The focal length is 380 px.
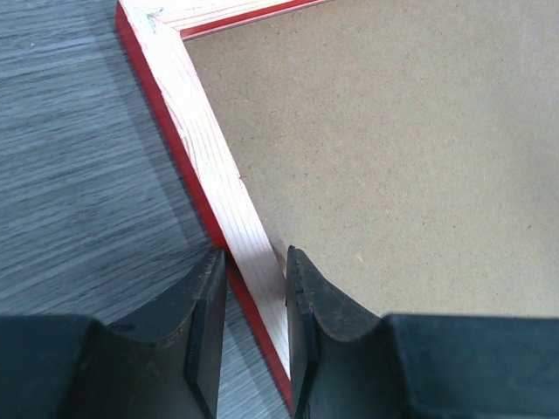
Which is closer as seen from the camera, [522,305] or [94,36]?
[94,36]

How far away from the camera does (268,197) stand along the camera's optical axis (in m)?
0.156

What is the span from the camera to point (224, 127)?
0.149m

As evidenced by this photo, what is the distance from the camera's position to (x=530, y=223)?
0.233 meters

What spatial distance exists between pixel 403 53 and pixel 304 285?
0.145 meters

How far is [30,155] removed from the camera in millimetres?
121

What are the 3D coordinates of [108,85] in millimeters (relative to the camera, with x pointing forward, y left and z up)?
(133, 62, 45)

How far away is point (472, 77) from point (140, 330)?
0.221 metres

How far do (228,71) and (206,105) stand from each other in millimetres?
19

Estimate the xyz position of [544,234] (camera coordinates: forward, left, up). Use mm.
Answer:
(239, -163, -15)

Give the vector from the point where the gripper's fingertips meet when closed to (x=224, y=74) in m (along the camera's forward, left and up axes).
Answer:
(0.001, 0.012, 0.073)

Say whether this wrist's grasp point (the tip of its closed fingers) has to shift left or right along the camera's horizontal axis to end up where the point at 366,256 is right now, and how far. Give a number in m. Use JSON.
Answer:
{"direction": "right", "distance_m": 0.050}

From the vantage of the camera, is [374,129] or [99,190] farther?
[374,129]

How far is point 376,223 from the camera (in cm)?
18.1

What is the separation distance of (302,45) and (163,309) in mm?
131

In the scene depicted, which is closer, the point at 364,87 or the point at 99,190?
the point at 99,190

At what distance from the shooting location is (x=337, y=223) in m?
0.171

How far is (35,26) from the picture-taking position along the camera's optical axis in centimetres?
12.3

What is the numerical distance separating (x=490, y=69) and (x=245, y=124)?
0.159 meters

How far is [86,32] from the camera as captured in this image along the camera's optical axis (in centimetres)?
13.0

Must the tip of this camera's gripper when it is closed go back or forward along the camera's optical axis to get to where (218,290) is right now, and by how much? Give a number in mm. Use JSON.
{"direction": "back", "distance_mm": 33}

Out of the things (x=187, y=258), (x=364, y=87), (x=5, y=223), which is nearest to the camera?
(x=5, y=223)

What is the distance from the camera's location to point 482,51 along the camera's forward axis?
0.220m

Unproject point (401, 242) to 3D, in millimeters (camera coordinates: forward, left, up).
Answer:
(187, -59, -16)

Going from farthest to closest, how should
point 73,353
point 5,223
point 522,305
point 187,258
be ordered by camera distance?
point 522,305 > point 187,258 > point 5,223 > point 73,353

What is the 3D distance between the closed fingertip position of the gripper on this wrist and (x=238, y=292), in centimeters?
1.6

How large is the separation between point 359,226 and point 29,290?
0.134 metres
